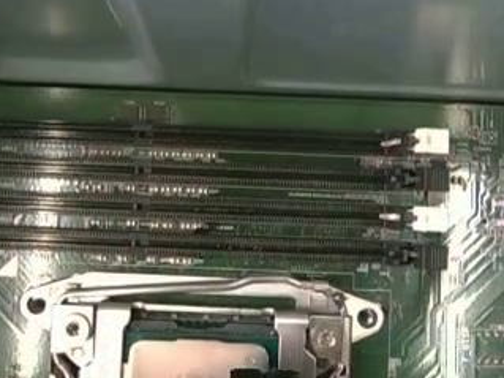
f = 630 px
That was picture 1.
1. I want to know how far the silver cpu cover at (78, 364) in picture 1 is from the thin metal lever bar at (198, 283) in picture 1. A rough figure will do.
4 cm.
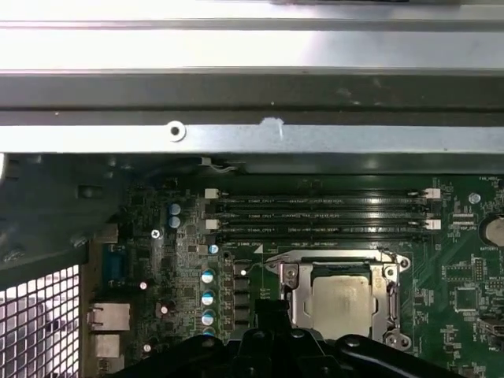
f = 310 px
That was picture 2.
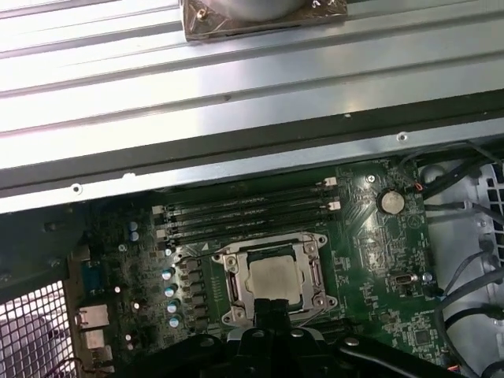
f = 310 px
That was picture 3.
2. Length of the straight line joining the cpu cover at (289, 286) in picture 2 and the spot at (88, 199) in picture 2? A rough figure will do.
14 cm.
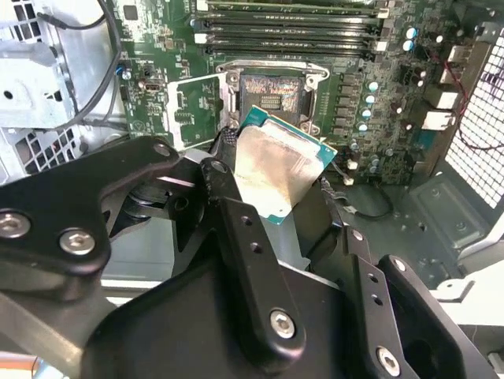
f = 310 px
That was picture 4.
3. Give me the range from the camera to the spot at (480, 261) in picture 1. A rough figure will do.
18 cm.
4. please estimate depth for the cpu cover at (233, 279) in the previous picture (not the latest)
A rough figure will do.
27 cm.
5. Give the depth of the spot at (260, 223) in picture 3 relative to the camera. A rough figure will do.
28 cm.
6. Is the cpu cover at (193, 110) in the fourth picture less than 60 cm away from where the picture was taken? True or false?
True.
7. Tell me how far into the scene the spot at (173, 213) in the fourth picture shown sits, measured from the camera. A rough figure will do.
11 cm.
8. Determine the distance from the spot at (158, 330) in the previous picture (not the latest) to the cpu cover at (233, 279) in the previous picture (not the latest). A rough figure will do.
8 cm.
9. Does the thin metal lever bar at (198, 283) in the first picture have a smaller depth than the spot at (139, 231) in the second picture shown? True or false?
True.
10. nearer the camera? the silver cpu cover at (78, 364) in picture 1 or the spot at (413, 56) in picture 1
The spot at (413, 56) in picture 1.
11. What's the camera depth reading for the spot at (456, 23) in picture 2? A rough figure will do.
25 cm.
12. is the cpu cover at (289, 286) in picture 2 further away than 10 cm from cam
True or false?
True.
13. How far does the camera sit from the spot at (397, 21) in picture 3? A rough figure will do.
31 cm.
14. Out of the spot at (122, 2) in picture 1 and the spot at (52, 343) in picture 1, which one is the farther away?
The spot at (52, 343) in picture 1.
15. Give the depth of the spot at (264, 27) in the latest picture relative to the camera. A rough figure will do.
26 cm.
